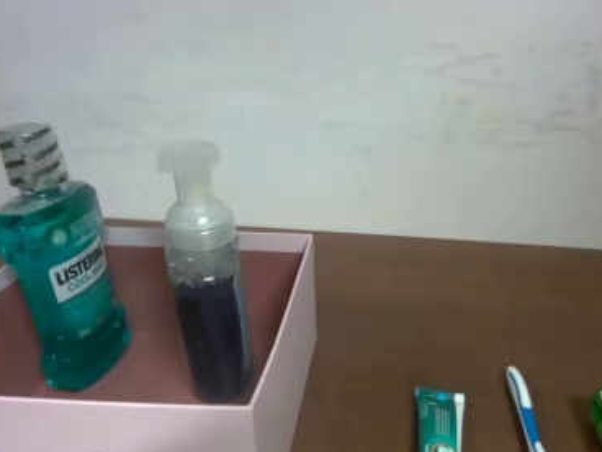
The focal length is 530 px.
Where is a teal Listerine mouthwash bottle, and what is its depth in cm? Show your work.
Pixel: (49, 220)
Opposite edges: (23, 125), (86, 386)
Size in pixels = √((86 - 23)² + (386 - 125)²) = 268 px
Actual size ≈ 17.6 cm
Depth = focal length · actual size / size in pixels = 530 · 17.6 / 268 = 34.8 cm
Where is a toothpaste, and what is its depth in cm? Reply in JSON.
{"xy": [442, 406], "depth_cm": 34.9}
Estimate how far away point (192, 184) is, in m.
0.30
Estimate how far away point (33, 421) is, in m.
0.24
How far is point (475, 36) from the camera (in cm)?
52.0
